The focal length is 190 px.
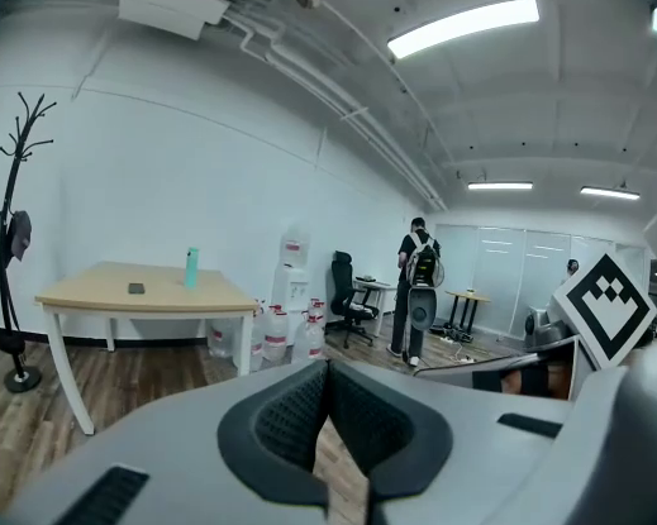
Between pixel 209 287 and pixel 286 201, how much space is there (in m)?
1.585

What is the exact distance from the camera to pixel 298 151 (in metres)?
2.443

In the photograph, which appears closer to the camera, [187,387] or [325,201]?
[187,387]

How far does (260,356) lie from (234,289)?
830 mm

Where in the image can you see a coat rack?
[6,251]

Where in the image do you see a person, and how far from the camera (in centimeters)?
(401, 306), 256.7 centimeters

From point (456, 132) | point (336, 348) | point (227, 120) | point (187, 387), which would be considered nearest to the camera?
point (187, 387)

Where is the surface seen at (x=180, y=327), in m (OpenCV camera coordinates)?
(-1.549, 0.673, 1.678)

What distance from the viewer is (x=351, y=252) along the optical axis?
11.219 feet

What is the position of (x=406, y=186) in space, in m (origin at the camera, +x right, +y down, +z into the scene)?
(2.106, -2.051, 4.809)

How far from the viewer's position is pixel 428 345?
296.5 cm

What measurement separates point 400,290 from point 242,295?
2138 millimetres

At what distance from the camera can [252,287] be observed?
2222 millimetres

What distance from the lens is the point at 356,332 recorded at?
9.472 ft

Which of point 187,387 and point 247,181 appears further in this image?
point 247,181

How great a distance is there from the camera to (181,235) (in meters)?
1.643

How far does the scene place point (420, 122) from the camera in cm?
354.9

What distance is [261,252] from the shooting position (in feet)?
7.419

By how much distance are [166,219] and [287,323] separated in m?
1.628
